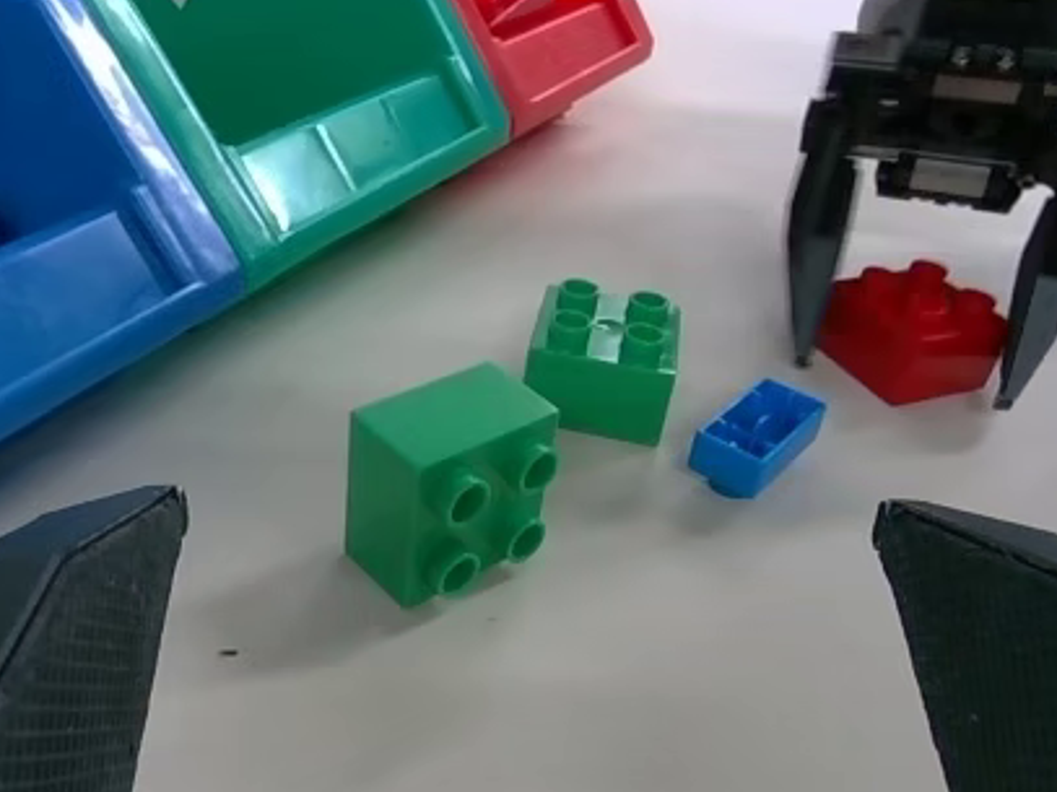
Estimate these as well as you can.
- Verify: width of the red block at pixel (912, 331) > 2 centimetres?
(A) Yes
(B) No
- (A)
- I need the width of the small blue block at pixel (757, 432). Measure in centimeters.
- 1.8 centimetres
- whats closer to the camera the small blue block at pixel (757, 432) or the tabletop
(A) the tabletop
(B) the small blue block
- (A)
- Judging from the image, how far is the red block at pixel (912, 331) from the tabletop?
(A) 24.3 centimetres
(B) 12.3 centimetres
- (B)
